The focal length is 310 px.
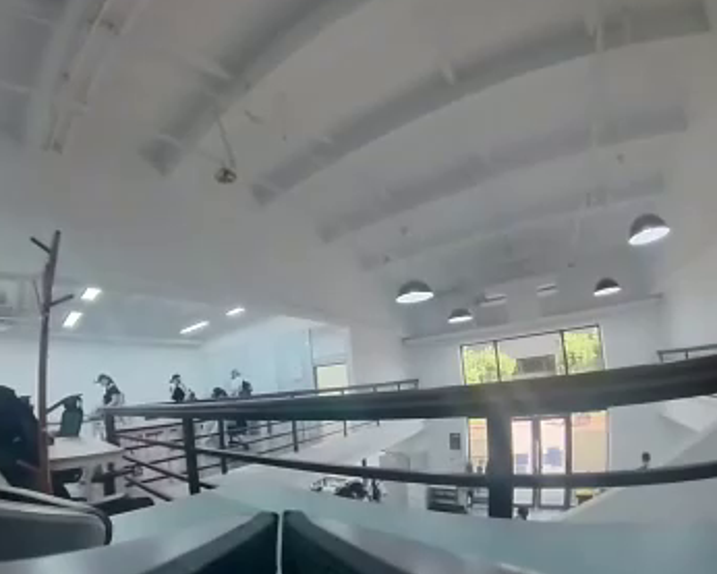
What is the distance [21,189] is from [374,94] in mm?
3737

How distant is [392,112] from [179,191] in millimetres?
2649

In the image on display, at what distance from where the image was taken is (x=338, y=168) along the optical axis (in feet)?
13.836

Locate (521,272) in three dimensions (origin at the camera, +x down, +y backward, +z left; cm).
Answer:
(-35.8, -602.4, -311.7)

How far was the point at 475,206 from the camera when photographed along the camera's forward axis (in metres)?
4.869

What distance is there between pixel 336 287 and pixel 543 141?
12.576 feet

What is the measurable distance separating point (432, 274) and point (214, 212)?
13.902 ft

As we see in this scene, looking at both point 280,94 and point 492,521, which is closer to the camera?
point 492,521

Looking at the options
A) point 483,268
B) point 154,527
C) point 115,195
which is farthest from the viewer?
point 483,268

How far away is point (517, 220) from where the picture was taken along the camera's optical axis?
5000 mm

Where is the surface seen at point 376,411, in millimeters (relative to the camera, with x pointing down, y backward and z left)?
(357, -873, -61)

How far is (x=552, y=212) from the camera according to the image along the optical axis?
4.751m

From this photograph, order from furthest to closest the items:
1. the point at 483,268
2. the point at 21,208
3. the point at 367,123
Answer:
the point at 483,268, the point at 367,123, the point at 21,208

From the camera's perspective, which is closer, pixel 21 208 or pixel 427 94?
pixel 21 208

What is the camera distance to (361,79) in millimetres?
3058

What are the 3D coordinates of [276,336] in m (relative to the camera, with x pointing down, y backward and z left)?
(0.903, -5.644, 1.512)

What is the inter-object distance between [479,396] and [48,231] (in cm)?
389.4

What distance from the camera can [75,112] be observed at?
196.9 cm

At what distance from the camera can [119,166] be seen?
112.31 inches

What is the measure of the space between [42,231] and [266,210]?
9.651ft

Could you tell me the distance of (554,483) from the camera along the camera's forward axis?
62.5 cm

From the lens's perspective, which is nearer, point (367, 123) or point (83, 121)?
point (83, 121)

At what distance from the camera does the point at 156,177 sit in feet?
10.581
